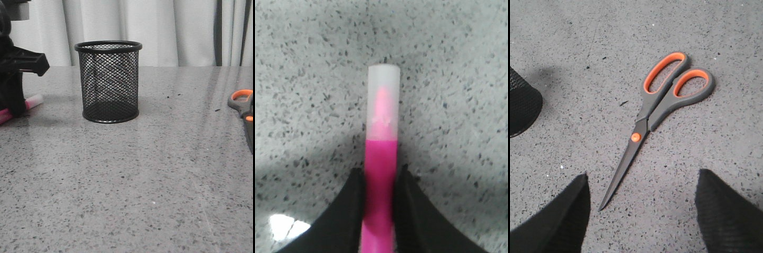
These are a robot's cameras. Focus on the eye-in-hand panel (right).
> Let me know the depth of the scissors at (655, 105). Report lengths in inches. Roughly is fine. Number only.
11
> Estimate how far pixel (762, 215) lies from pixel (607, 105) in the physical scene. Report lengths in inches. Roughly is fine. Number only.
10
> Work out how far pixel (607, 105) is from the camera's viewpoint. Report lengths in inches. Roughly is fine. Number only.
13
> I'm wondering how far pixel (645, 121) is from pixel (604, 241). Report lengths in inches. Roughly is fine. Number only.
5
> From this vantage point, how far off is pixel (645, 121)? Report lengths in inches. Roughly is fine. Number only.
11
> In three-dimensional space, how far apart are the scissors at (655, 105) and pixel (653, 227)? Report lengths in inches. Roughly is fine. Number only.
5
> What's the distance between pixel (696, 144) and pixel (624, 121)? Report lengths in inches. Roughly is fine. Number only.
3
